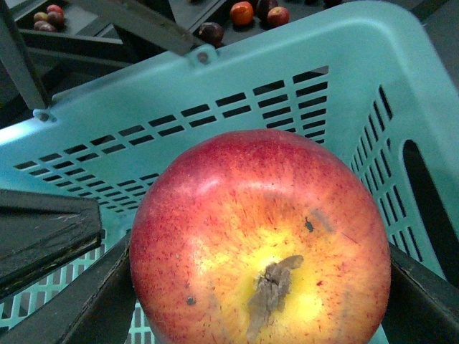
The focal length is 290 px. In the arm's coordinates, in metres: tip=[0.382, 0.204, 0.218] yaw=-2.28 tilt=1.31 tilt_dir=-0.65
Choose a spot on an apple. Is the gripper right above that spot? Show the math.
Apple: pixel (260, 246)
Spot straight below the gripper: (252, 239)
Error right in the picture ≈ 0.005 m
Error up in the picture ≈ -0.022 m
Picture right, in the arm's axes = (cos(yaw), sin(yaw)) = (cos(-2.28), sin(-2.28)) = (-0.651, -0.759)
Picture up, in the arm's axes = (-sin(yaw), cos(yaw)) = (0.759, -0.651)
Move = error right × picture right + error up × picture up = 0.005 × (-0.651, -0.759) + (-0.022) × (0.759, -0.651) = (-0.020, 0.011) m
New position = tip + move = (0.382, 0.204) + (-0.020, 0.011) = (0.362, 0.215) m
Length of the move = √((-0.020)² + 0.011²) = 0.023 m
Lined up (within 0.02 m)? 0.023 ≥ 0.02, so no
